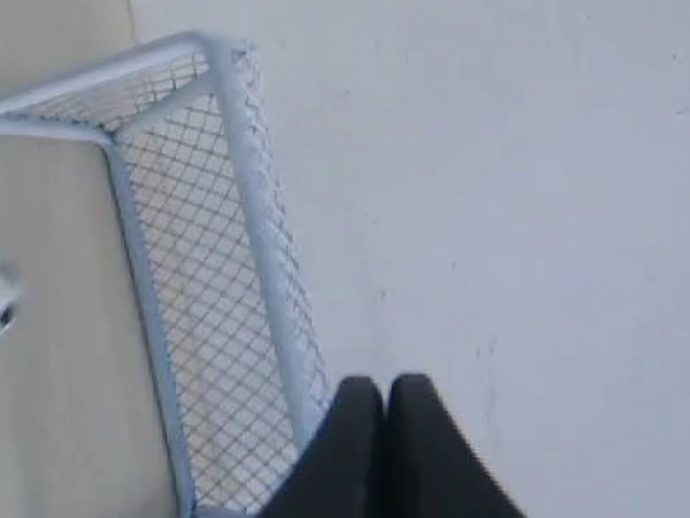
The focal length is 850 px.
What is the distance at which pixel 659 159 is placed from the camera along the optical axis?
1.109ft

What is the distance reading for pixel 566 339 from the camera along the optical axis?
14.22 inches

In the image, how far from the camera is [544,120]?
358 mm

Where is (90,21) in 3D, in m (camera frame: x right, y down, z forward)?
(-0.125, -0.117, 0.424)

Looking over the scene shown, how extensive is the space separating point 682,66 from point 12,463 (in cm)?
30.1

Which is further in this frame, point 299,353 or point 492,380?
point 492,380

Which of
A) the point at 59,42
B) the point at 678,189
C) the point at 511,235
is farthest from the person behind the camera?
the point at 59,42

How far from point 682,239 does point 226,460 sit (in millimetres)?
225

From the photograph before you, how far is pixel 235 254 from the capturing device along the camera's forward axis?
381 millimetres

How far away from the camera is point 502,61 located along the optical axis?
0.364 meters

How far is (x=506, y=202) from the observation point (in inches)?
14.51

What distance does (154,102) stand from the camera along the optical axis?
0.376 m

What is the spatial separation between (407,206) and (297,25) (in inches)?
4.14

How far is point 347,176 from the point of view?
1.322 ft

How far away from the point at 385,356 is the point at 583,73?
156 mm

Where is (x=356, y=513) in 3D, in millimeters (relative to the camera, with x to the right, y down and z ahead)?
(1, 24, 83)

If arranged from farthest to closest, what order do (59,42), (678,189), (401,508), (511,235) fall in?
(59,42)
(511,235)
(678,189)
(401,508)

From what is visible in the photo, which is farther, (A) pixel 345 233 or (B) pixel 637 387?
(A) pixel 345 233

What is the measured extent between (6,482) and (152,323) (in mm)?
102

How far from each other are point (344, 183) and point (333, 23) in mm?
77

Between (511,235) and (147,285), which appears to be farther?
(147,285)

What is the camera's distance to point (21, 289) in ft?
1.158

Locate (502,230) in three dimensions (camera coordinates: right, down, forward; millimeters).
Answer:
(69, -12, 370)
